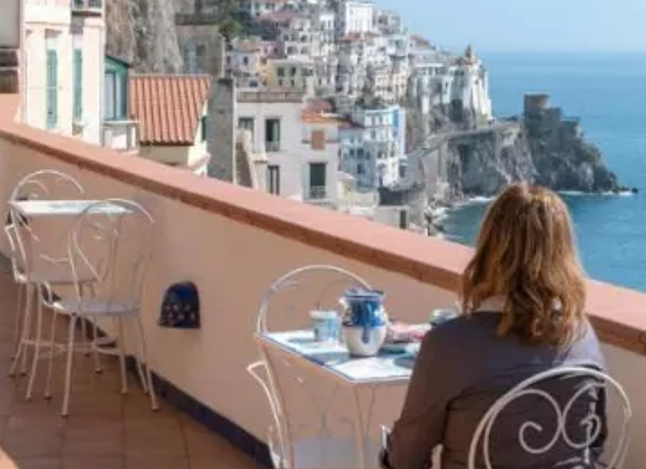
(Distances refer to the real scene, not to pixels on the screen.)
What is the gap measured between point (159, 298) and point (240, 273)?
1091 millimetres

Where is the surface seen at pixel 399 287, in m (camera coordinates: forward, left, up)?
(4.66, -0.24, -0.16)

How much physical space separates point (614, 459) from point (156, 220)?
4.08 meters

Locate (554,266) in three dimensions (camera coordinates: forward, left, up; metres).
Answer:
(3.22, -0.49, -0.07)

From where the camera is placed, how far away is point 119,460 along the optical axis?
5791 millimetres

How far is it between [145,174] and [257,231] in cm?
164

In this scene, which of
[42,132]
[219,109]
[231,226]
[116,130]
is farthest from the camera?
[219,109]

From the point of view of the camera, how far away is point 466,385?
10.5 ft

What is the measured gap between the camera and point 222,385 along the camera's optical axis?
621cm

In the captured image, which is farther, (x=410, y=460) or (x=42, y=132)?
(x=42, y=132)

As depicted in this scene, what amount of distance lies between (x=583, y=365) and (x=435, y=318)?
818 millimetres

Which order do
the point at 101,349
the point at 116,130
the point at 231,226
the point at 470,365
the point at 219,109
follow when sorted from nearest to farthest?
the point at 470,365, the point at 231,226, the point at 101,349, the point at 116,130, the point at 219,109

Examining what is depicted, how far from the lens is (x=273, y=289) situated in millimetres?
4247

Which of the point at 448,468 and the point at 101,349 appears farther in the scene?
the point at 101,349

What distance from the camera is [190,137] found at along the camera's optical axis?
35748 mm

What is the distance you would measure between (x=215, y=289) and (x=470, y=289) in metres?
3.06

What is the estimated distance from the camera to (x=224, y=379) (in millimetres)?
6191

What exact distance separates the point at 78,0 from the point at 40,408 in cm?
1725

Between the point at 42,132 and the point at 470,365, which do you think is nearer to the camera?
the point at 470,365

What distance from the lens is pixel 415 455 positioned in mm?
3329

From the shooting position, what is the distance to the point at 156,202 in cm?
698

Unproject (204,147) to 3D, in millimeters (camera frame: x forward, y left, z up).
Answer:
(39193, 3083, 2284)

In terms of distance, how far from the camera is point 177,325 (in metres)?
6.45
